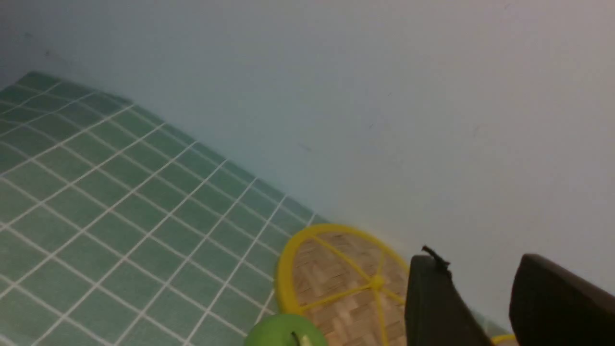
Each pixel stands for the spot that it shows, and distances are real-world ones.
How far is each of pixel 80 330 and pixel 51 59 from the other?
39.1 cm

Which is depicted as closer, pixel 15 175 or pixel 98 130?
pixel 15 175

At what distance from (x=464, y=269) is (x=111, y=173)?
0.463 metres

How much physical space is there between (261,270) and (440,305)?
0.439 metres

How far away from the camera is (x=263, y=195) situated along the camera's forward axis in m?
0.612

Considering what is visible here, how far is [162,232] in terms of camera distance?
0.483m

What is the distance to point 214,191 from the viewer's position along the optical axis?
0.569 meters

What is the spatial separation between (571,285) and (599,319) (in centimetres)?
1.2

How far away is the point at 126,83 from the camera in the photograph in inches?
22.53

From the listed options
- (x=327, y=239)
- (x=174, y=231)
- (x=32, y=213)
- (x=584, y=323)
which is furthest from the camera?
(x=327, y=239)

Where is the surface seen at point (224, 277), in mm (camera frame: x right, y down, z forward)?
(-95, 109, 480)

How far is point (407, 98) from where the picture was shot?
0.483 meters

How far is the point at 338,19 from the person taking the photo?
1.509 feet

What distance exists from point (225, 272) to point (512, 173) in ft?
1.129

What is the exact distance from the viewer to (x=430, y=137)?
1.637 ft

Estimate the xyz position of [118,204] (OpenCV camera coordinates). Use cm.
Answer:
(-21.1, 2.9, 47.9)

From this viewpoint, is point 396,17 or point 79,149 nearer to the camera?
point 396,17

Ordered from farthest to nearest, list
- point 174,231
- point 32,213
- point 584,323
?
point 174,231
point 32,213
point 584,323

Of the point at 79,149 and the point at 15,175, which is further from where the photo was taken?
the point at 79,149

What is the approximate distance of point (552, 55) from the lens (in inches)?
16.65

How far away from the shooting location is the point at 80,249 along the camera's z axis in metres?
0.420

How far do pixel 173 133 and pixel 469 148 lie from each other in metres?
0.391

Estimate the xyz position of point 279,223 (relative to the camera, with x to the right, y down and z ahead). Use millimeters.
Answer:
(-42, 61, 590)
